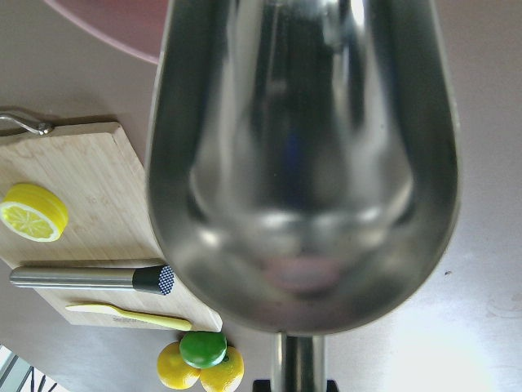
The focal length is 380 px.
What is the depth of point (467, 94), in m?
0.247
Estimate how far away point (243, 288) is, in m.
0.133
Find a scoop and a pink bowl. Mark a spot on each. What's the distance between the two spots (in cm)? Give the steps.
Scoop: pixel (303, 171), depth ≈ 14.3 cm
Pink bowl: pixel (129, 24), depth ≈ 16.1 cm
Difference in the image plane ≈ 9.6 cm
Depth difference = 16.1 - 14.3 = 1.8 cm
Distance = √(difference in the image plane² + depth difference²) = √(9.6² + 1.8²) = 9.8 cm
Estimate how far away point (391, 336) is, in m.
0.486
